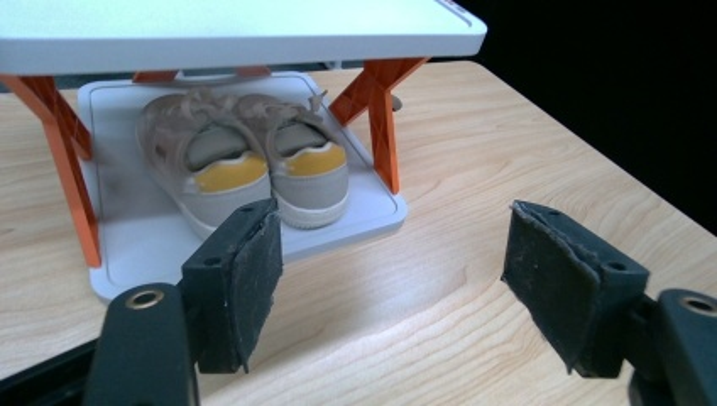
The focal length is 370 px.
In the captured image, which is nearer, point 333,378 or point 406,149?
point 333,378

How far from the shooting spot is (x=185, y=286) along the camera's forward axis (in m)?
0.07

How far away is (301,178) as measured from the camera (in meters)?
0.26

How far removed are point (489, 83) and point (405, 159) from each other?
0.28 meters

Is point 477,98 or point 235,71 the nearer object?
point 235,71

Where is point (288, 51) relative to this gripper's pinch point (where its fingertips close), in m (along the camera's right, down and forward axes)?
(-0.040, -0.073, 0.043)

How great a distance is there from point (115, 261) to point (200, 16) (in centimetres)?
17.4

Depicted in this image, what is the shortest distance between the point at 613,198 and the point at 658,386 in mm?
449

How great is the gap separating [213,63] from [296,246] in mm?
161

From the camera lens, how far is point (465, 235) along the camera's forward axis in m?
0.34

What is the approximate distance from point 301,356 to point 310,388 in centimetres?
2.0

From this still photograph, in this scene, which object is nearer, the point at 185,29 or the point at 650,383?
the point at 650,383

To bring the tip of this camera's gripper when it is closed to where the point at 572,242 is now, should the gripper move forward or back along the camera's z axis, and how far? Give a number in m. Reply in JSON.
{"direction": "back", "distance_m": 0.038}

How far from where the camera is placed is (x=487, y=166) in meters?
0.42

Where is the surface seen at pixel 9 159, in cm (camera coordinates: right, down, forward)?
(-27.9, -3.5, 29.1)

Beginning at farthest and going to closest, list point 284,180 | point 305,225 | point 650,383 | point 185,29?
point 305,225
point 284,180
point 185,29
point 650,383

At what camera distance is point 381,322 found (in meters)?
0.26

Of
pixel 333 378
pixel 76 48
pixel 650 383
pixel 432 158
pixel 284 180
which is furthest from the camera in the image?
pixel 432 158

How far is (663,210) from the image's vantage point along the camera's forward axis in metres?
0.44

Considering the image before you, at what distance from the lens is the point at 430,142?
1.417 ft

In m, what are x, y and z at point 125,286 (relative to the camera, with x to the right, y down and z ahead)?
(-0.148, 0.053, 0.232)

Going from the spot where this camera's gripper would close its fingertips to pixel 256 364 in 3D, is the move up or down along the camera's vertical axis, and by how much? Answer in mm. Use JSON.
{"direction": "down", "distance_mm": 92}

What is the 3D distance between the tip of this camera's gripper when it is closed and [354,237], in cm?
18.9

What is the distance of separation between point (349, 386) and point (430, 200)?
0.638 ft

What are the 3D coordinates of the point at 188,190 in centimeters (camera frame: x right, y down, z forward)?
(-11.1, -0.9, 23.8)

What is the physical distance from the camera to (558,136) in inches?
20.12

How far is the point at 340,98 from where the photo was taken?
1.263 feet
